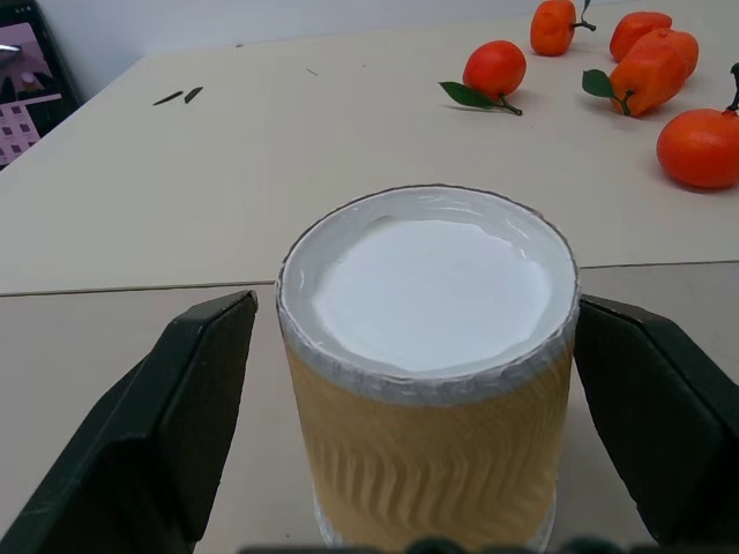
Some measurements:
The spot at <213, 478> has a depth from the camera of seven centimetres.
The direct distance between the spot at <213, 478> and the spot at <483, 122> works out to thirty-one centimetres.
The spot at <378, 252> is at a depth of nine centimetres.
The spot at <483, 122> sits deeper in the scene than the spot at <719, 201>, by ten centimetres.
The spot at <719, 201> and the spot at <523, 274> sit about twenty centimetres from each other.
